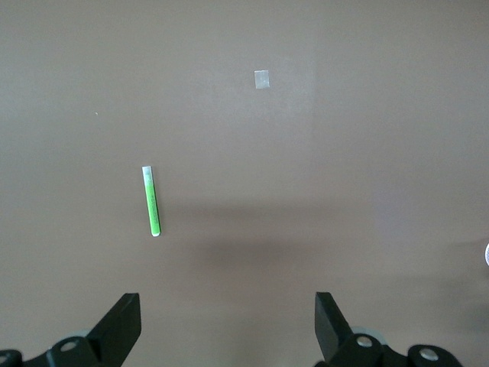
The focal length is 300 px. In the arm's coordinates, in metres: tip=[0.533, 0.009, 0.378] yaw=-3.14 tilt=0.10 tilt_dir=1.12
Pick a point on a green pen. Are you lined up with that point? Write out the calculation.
Green pen: at (151, 202)
Spot straight below the gripper: (250, 183)
Gap right in the picture ≈ -0.182 m
Gap up in the picture ≈ -0.032 m
Picture right, in the arm's axes = (cos(yaw), sin(yaw)) = (cos(-3.14), sin(-3.14)) = (-1.000, -0.002)
Picture up, in the arm's axes = (-sin(yaw), cos(yaw)) = (0.002, -1.000)
Move = gap right · picture right + gap up · picture up = -0.182 · (-1.000, -0.002) + (-0.032) · (0.002, -1.000) = (0.182, 0.032) m
New position = tip + move = (0.533, 0.009) + (0.182, 0.032) = (0.715, 0.041) m
Length of the move = √(0.182² + 0.032²) = 0.185 m
Lined up (within 0.02 m)? 0.185 ≥ 0.02, so no
